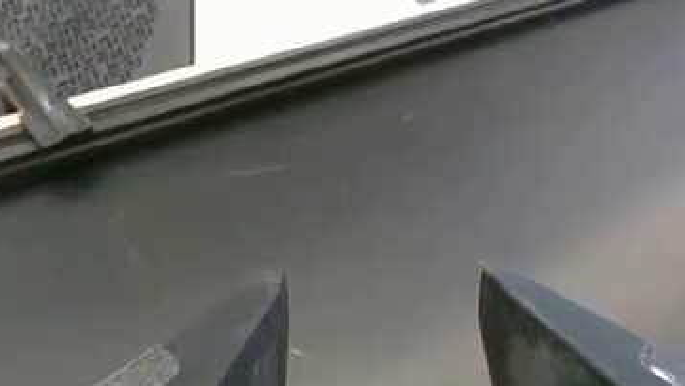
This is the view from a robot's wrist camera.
[INFO] point-to-point distance the spot at pixel column 411, row 377–the spot at pixel column 219, row 263 (inches): 4
[INFO] point-to-point distance the spot at pixel column 425, row 23–the spot at pixel column 514, row 109 (inches): 3
[INFO] point-to-point distance the spot at pixel column 442, row 236–the spot at pixel column 214, row 160 (inches): 5
[INFO] depth reading for the spot at pixel column 442, row 236 (inches): 13
[INFO] closest between the spot at pixel column 425, row 23 and the spot at pixel column 214, row 160: spot at pixel column 214, row 160
[INFO] the spot at pixel column 554, row 257 camera distance (inches): 13
[INFO] range to the spot at pixel column 219, row 263 (inches): 12
[INFO] farther of the spot at pixel column 514, row 109 and the spot at pixel column 411, row 377: spot at pixel column 514, row 109
